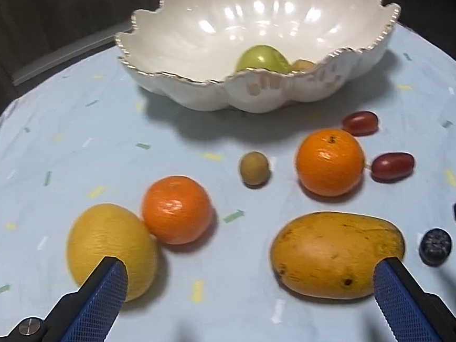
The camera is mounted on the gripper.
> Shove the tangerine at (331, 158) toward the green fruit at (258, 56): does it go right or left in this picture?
Left.
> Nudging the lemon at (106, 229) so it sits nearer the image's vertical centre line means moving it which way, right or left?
Right.
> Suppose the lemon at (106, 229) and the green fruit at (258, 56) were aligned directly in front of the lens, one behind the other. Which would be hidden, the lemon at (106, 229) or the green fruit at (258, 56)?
The green fruit.
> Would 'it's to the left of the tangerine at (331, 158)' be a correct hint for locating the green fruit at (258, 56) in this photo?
Yes.
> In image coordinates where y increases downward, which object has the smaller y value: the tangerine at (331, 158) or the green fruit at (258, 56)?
The green fruit.
